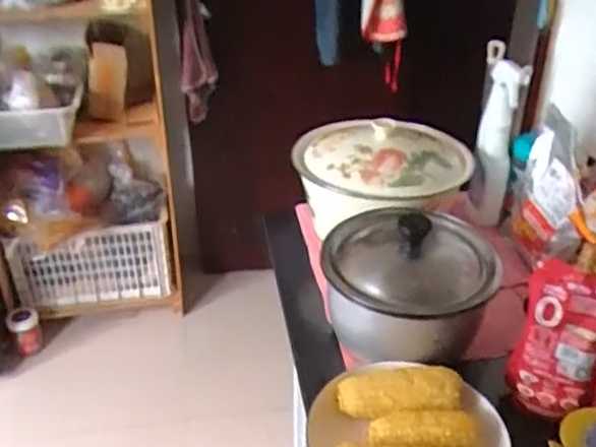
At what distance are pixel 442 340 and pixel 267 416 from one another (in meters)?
0.998

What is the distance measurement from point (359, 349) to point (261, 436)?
3.056 feet

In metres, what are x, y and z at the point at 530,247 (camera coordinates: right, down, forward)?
(0.335, 0.034, 0.901)

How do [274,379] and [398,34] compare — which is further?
[274,379]

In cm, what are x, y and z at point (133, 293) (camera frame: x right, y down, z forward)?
(-49.1, 20.8, 186.9)

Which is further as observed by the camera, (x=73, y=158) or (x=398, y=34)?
(x=73, y=158)

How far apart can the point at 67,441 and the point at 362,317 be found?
1.188 m

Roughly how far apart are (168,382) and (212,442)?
0.729ft

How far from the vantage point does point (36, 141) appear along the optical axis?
147.2 centimetres

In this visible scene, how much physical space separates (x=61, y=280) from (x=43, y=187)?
0.284 metres

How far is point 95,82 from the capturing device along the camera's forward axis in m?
1.404

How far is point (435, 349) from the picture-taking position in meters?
0.704

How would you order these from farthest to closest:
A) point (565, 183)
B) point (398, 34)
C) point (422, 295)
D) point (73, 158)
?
point (73, 158)
point (398, 34)
point (565, 183)
point (422, 295)

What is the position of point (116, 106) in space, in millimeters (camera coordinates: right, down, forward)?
(-434, -281, 1496)

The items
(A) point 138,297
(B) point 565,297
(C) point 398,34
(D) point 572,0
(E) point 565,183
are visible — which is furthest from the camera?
(A) point 138,297

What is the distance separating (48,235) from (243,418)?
701 mm

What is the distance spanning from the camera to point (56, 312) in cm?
180.9

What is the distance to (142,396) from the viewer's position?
167.4 centimetres

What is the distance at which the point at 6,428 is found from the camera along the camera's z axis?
1585 mm

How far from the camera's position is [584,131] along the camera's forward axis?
47.00 inches

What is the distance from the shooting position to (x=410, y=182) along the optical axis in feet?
2.799

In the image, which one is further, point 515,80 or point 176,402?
point 176,402

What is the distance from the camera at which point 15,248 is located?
1.644m
